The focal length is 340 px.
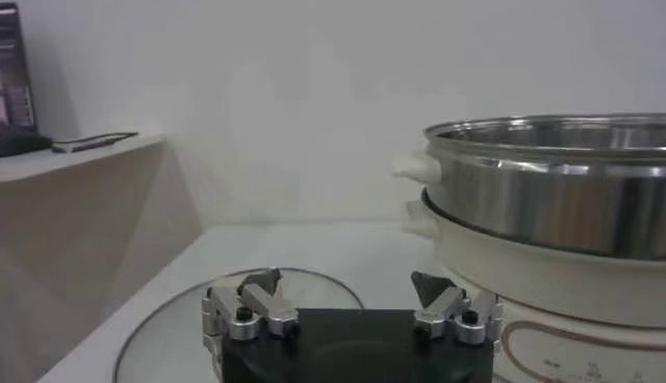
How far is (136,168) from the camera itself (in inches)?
30.30

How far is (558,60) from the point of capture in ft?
2.034

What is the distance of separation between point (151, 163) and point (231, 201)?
0.650 feet

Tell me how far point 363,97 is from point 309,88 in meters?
0.109

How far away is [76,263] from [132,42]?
57.0 cm

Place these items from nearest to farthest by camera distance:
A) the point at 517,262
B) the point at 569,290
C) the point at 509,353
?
the point at 569,290
the point at 517,262
the point at 509,353

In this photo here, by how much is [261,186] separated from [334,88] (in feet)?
0.853

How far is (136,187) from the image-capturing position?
78.3 centimetres

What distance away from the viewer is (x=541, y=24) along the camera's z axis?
0.608 meters

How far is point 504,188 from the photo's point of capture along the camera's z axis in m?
0.264

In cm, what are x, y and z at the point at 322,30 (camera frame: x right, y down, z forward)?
(-2.4, -31.0, 65.4)

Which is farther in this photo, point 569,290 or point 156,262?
point 156,262

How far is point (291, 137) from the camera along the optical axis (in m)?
0.715

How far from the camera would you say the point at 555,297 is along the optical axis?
25.6cm

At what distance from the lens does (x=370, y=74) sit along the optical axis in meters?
0.666

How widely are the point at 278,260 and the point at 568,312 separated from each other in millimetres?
439

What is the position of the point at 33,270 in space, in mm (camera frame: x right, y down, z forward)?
(-785, 201, 883)

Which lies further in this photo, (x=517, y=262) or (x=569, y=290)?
(x=517, y=262)

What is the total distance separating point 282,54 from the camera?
0.673 meters

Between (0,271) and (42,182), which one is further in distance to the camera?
(0,271)

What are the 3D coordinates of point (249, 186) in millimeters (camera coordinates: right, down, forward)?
(-188, -13, 753)

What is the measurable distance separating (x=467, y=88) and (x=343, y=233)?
0.369 meters

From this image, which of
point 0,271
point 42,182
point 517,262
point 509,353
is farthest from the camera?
point 0,271
